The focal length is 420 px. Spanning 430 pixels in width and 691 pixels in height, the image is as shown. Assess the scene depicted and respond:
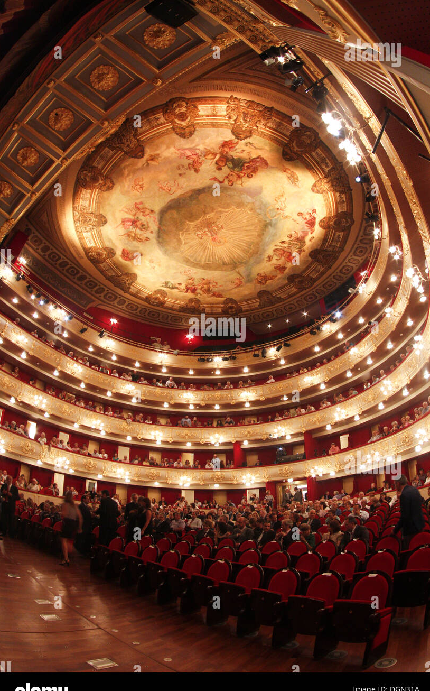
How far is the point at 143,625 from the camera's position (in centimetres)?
463

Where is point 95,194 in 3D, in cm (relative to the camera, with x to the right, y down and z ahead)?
(-477, -603, 1707)

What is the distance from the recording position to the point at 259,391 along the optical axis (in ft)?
78.0

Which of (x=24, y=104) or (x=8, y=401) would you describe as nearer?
(x=24, y=104)

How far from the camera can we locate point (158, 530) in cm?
927

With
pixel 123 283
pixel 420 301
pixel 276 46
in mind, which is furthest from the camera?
pixel 123 283

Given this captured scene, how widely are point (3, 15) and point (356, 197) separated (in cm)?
1333

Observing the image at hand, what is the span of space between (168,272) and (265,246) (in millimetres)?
5196

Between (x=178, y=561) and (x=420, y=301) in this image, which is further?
(x=420, y=301)

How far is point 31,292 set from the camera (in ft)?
59.6

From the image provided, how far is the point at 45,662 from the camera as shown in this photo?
3130 millimetres

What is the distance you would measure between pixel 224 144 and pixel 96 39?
602 cm

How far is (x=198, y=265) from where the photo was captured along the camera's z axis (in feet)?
70.7

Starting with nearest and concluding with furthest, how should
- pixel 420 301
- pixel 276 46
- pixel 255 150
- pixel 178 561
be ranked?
pixel 178 561
pixel 276 46
pixel 420 301
pixel 255 150

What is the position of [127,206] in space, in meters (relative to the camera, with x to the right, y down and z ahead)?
(-3.69, -5.86, 17.98)

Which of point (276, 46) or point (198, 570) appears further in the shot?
point (276, 46)

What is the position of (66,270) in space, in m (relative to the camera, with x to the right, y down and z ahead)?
(-7.19, -3.60, 20.55)

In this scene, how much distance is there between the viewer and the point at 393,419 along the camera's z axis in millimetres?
17818

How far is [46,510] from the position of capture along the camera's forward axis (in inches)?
420

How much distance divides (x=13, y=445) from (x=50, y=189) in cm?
974

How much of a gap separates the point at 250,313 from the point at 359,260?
7169mm

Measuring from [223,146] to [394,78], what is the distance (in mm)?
13486

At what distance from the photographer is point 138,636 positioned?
4.19 meters
